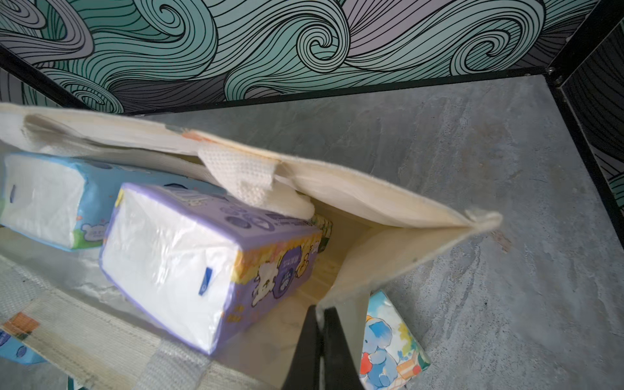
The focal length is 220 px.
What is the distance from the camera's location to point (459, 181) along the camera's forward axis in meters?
0.38

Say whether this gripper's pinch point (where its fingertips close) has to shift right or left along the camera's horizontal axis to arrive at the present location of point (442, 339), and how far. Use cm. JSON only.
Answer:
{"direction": "right", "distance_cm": 16.9}

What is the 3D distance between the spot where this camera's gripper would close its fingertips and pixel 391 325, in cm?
25.8

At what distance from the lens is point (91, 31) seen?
46.9 cm

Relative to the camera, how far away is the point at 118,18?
1.454 feet

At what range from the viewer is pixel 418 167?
400 mm

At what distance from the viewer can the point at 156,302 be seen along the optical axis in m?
0.10

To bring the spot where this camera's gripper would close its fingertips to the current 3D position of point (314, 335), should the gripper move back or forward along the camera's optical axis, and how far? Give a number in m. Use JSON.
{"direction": "back", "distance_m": 0.020}

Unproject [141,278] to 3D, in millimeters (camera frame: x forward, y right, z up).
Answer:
(102, -83, -37)

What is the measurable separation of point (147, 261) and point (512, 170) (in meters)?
0.50

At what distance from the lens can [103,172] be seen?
4.70 inches

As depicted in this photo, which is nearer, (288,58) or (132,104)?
(288,58)

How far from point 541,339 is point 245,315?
391 millimetres

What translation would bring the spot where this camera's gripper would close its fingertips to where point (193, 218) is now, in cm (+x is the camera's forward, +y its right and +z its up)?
(0.0, -5.5, 4.0)

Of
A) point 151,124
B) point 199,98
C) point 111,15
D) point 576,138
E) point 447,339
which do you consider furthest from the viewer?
point 199,98

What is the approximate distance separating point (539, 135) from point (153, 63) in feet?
2.70

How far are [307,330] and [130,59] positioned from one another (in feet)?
2.34

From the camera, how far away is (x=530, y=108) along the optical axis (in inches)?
16.26

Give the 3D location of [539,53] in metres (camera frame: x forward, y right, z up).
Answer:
(0.432, 0.438, 0.258)

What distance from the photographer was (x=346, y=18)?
1.358ft

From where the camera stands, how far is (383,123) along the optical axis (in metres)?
0.45

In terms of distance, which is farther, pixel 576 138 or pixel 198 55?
pixel 198 55

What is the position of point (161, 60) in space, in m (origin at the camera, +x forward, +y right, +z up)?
(0.516, -0.371, 0.290)

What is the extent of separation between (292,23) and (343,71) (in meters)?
0.14

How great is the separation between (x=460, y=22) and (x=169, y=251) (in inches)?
21.59

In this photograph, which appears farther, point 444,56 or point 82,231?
point 444,56

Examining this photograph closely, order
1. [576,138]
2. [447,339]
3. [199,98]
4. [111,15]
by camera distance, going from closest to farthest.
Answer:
[447,339] → [576,138] → [111,15] → [199,98]
